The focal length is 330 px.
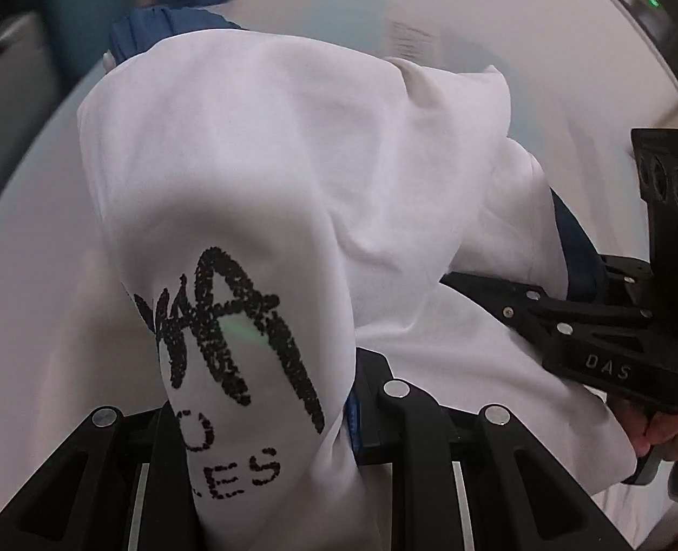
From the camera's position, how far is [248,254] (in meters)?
0.072

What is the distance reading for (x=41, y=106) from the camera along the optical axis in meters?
0.268

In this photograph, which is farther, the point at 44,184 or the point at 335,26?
the point at 335,26

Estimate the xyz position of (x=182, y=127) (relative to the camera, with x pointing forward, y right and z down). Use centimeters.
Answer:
(7.5, -4.1, -3.9)

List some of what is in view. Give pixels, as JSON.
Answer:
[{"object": "large white garment", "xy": [281, 175]}]

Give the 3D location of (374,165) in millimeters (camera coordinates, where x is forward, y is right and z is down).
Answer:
(106, 12, -36)

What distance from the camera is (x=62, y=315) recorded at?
200mm

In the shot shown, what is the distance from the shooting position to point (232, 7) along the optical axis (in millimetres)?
421

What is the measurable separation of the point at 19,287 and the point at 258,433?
285 mm

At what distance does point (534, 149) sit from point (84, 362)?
779mm

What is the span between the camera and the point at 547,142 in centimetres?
60.2

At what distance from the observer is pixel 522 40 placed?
2.023ft

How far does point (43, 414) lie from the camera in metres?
0.164

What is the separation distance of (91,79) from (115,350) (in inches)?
14.45

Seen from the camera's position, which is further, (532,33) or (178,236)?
(532,33)

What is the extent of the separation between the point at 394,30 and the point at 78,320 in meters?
0.694

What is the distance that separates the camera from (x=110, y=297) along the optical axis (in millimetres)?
222

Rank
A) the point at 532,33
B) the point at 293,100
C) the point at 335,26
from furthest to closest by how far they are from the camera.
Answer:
the point at 532,33 → the point at 335,26 → the point at 293,100
